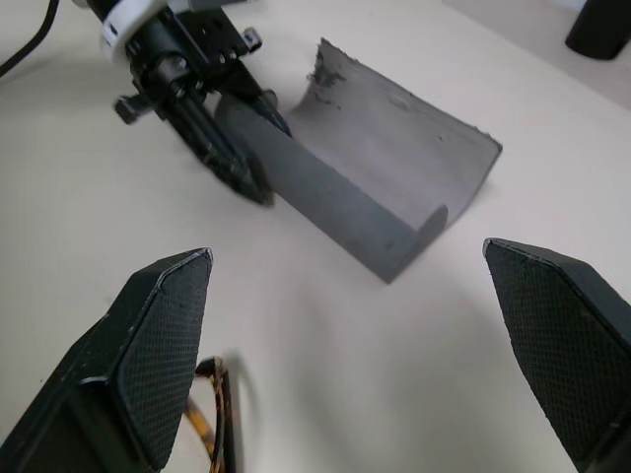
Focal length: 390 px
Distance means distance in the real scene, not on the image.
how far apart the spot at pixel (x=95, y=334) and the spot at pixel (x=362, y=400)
Around 0.134 m, point to point.
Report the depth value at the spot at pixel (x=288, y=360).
It's about 0.178 m away.
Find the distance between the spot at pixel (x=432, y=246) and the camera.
0.230 m.
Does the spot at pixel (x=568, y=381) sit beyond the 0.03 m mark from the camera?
yes
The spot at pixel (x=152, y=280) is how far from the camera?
The spot at pixel (x=152, y=280) sits about 0.073 m away.
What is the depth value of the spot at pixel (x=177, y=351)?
The depth is 0.078 m.
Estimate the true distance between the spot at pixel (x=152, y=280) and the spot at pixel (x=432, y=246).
Looks like 0.187 m.
